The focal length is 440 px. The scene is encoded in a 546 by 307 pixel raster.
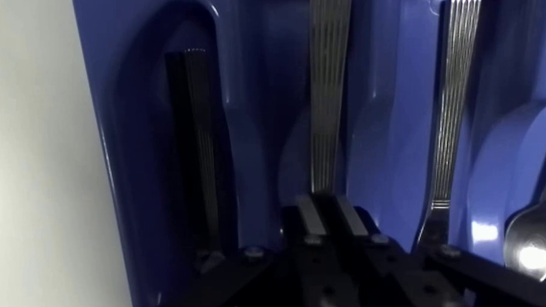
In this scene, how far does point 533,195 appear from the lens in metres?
0.25

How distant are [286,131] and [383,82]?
70 mm

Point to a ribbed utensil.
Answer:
[329, 80]

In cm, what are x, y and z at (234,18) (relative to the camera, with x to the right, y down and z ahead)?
(-1.7, -6.0, 19.9)

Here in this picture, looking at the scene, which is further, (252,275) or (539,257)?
(539,257)

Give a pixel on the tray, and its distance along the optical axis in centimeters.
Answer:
(106, 3), 20.1 centimeters

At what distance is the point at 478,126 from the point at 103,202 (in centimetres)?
23.3

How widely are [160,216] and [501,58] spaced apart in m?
0.20

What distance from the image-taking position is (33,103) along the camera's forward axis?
0.27 meters

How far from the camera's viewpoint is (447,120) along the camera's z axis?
23.6 centimetres

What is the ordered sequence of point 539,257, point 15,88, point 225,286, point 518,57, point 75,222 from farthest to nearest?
point 75,222 → point 15,88 → point 539,257 → point 518,57 → point 225,286

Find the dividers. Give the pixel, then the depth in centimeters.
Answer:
[384,38], 19.1 centimeters

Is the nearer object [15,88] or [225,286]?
[225,286]

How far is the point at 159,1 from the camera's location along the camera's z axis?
19.9 cm

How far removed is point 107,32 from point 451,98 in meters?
0.17

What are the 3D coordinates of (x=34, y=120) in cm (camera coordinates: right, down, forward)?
(-15.4, -2.1, 27.6)

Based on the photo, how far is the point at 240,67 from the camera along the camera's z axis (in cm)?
20.7

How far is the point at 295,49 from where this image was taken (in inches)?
9.28

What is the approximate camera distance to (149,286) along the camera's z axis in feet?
0.86

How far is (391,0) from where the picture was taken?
0.611 feet
